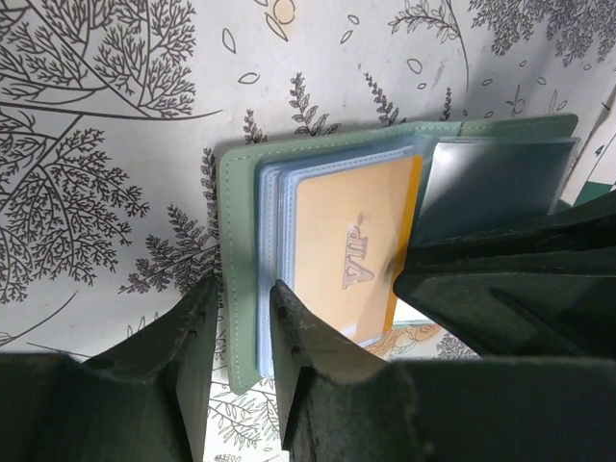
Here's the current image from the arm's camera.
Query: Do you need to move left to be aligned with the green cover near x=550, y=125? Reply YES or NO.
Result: NO.
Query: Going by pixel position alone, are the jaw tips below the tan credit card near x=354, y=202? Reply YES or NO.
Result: YES.
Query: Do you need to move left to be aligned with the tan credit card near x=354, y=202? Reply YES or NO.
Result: NO.
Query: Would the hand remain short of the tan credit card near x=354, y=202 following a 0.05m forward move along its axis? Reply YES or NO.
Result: NO.
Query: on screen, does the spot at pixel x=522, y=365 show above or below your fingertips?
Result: Below.
